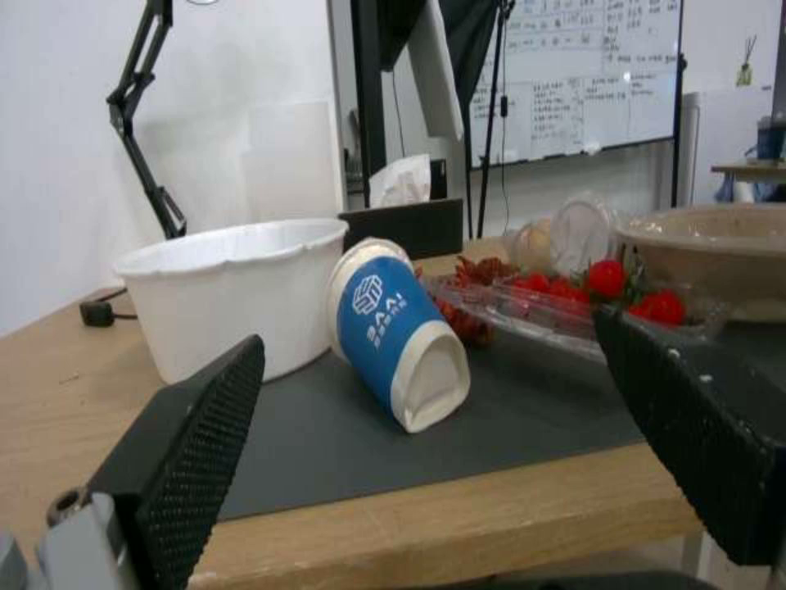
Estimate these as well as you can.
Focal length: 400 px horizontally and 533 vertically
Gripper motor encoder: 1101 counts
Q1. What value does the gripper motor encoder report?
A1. The gripper motor encoder reports 1101 counts.

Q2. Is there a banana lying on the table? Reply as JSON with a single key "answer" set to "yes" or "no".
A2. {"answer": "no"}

Q3. What does the blue paper cup near (399, 340) measure across?
A3. 0.08 metres.

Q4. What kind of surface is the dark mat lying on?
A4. A light wooden tabletop

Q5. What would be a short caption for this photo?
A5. Robot gripper facing a cluttered table

